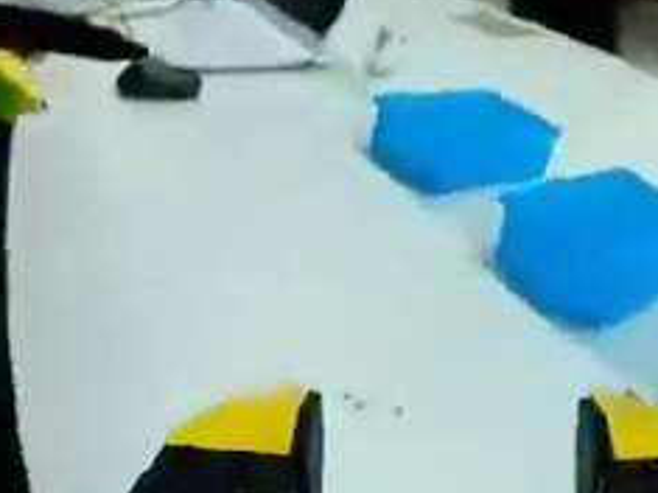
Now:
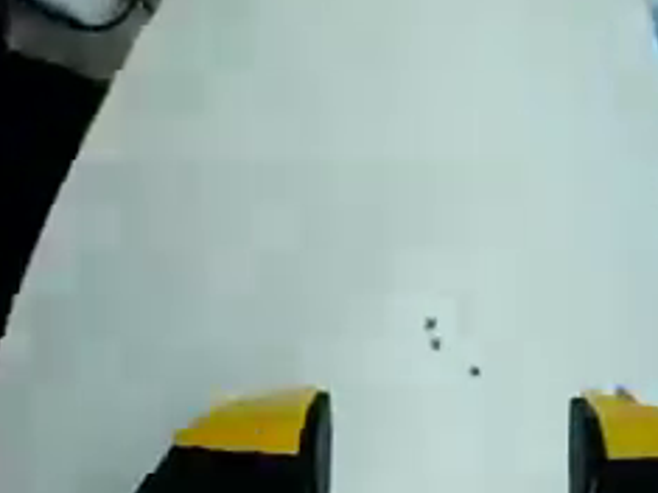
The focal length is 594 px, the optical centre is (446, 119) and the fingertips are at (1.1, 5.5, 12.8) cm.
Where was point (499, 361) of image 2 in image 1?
[415, 399]
